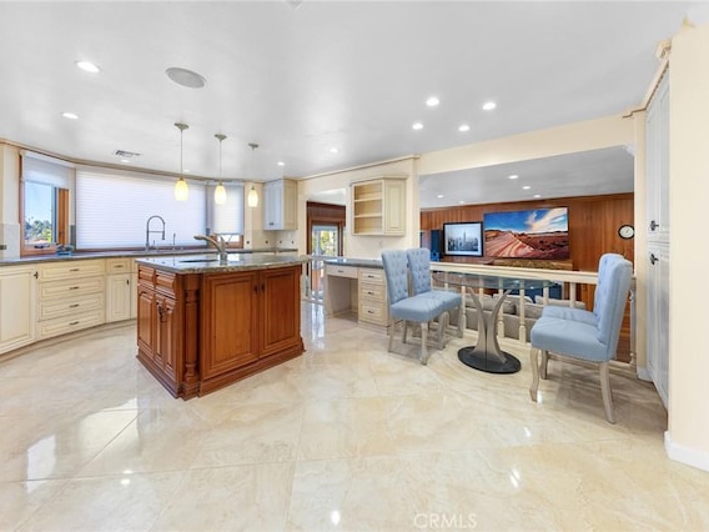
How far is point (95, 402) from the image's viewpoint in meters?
2.17

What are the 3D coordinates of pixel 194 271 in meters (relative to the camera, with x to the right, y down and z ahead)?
(-1.13, 0.04, 2.16)

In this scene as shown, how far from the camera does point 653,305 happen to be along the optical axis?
235 centimetres

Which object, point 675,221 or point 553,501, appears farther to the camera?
point 675,221

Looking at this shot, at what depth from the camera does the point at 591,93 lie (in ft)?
7.90

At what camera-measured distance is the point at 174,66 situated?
2.02 meters

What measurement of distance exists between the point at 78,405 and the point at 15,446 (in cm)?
44

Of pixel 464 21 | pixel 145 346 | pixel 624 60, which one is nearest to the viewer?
pixel 464 21

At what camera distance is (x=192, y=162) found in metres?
4.46

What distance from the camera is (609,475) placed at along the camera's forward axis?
1519 mm

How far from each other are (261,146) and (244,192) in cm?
223

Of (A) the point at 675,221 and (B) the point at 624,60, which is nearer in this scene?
(A) the point at 675,221

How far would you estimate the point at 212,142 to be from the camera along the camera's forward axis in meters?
3.56

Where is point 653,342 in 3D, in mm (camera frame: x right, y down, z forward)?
(2282, 586, 2355)

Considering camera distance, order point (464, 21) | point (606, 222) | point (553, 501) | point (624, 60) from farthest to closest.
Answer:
1. point (606, 222)
2. point (624, 60)
3. point (464, 21)
4. point (553, 501)

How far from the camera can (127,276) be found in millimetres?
4099

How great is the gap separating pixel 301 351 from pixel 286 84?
2.35m

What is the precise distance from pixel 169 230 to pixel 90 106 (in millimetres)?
2746

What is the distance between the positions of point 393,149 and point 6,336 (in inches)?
176

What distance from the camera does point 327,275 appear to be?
465cm

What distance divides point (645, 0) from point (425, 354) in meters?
2.64

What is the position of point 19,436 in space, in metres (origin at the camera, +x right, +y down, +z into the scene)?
(-1.95, 0.99, 1.77)

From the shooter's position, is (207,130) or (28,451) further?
(207,130)
